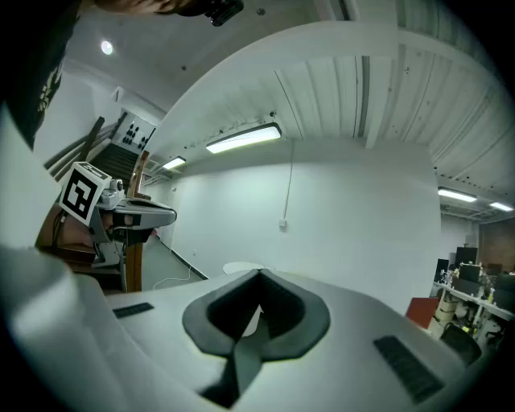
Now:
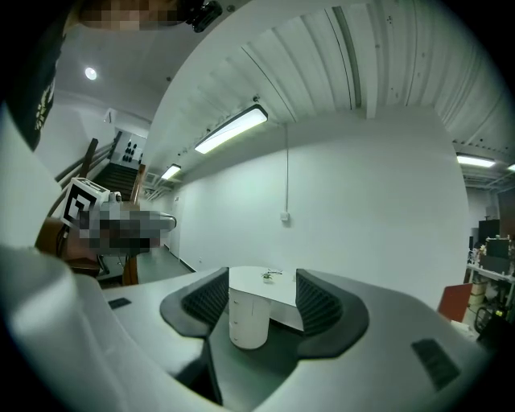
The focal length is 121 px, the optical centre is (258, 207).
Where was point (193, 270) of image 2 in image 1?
[187, 264]
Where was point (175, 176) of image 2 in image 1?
[176, 167]
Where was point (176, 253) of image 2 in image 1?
[168, 243]
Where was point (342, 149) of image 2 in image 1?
[339, 172]
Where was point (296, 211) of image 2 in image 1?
[293, 219]
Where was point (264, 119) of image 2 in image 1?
[278, 136]
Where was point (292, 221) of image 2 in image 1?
[288, 227]
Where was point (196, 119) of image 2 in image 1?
[212, 120]
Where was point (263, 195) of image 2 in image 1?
[265, 201]
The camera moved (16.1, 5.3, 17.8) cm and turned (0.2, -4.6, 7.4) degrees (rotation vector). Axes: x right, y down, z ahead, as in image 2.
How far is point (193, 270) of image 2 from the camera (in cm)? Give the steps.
Same point in image 1: (187, 264)
Lens distortion: too large to triangulate
Depth by eye ≈ 238.9 cm
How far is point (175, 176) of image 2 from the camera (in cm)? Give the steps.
Same point in image 1: (176, 167)
Lens distortion: too large to triangulate
Depth by eye ≈ 340.6 cm
